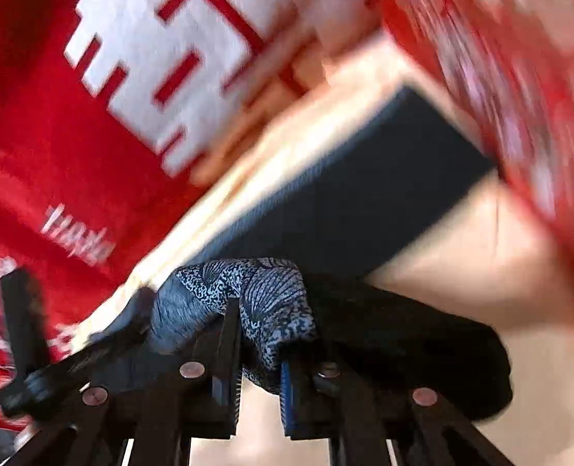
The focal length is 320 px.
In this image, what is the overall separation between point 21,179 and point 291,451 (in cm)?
55.5

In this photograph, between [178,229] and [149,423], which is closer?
[149,423]

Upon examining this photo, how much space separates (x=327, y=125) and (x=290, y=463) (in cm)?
35.0

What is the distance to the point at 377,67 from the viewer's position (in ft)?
0.965

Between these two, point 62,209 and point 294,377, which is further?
point 62,209

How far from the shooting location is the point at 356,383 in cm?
7.7

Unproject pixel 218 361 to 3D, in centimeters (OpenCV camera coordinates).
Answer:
(-2.0, 3.8, 8.7)

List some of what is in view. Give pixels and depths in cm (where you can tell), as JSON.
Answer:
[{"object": "peach sheet", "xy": [523, 290]}, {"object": "flat dark pants", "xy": [343, 207], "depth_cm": 28.8}, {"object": "patterned fabric", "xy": [265, 295]}]

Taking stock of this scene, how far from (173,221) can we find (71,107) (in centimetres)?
23.7

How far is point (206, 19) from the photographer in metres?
0.267

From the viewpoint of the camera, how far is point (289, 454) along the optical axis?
0.254 meters

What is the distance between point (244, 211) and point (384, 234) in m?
0.184

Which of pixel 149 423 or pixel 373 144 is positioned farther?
pixel 373 144

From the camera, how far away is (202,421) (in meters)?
0.067

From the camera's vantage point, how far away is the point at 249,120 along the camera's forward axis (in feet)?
1.230

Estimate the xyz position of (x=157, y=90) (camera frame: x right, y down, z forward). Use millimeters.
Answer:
(-147, -165, 319)

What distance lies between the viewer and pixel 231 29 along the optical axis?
28.1cm

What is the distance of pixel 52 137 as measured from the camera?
343mm
